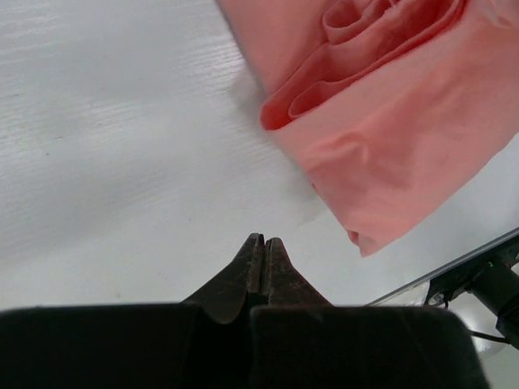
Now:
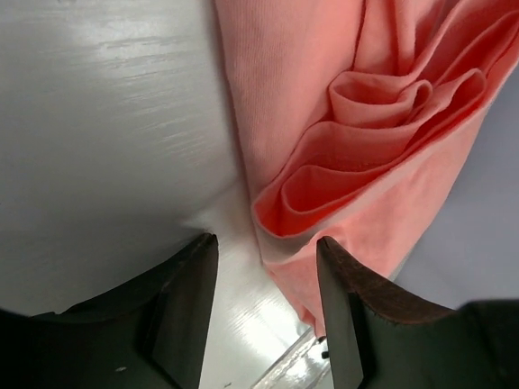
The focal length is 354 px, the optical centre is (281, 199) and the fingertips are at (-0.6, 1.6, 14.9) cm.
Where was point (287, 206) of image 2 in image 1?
[289, 111]
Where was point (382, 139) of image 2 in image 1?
[352, 51]
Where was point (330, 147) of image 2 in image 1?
[330, 64]
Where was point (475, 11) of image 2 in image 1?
out of view
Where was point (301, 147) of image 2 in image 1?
[307, 65]
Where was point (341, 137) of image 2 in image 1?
[332, 55]
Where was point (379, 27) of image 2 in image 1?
out of view
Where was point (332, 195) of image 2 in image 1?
[320, 101]
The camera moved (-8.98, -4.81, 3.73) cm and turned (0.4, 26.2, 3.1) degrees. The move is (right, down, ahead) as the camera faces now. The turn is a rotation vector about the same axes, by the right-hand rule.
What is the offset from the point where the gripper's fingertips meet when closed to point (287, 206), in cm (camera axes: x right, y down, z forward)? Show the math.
Same point in image 1: (289, 111)
Lens distortion: small
Without the rotation = (289, 111) rotated by (-0.4, -26.2, -3.1) degrees = (111, 109)
Shift in x = 111 - 287 = -176 px
Pixels from centre = 111 - 281 = -170 px
Depth = (focal length × move right - pixels from centre × move ahead) / shift = (354 × (-8.98) - (-170) × 3.73) / (-176) = (-3178.92 - (-634.1)) / (-176) = -2544.82 / (-176) = 14.5 cm
Right of the camera = (x - centre x) × depth / focal length = (287 - 281) × 14.5 / 354 = 0.2 cm
Down from the camera = (y - centre y) × depth / focal length = (206 - 199) × 14.5 / 354 = 0.3 cm
From the fingertips = (right, down, depth) - fingertips = (0.2, 0.3, 14.5) - (-0.6, 1.6, 14.9) = (0.8, -1.3, -0.4) cm
If I closed now, would that point be between the fingertips? maybe
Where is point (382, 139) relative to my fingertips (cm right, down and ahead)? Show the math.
Same point in image 1: (352, 51)
Lens distortion: small
Without the rotation = (352, 51) rotated by (-0.4, -26.2, -3.1) degrees = (179, 52)
Shift in x = 179 - 382 = -203 px
Pixels from centre = 179 - 281 = -102 px
Depth = (focal length × move right - pixels from centre × move ahead) / shift = (354 × (-8.98) - (-102) × 3.73) / (-203) = (-3178.92 - (-380.46)) / (-203) = -2798.46 / (-203) = 13.8 cm
Right of the camera = (x - centre x) × depth / focal length = (382 - 281) × 13.8 / 354 = 3.9 cm
Down from the camera = (y - centre y) × depth / focal length = (139 - 199) × 13.8 / 354 = -2.3 cm
From the fingertips = (right, down, depth) - fingertips = (3.9, -2.3, 13.8) - (-0.6, 1.6, 14.9) = (4.5, -3.9, -1.1) cm
If I closed now, would that point be between the fingertips? no
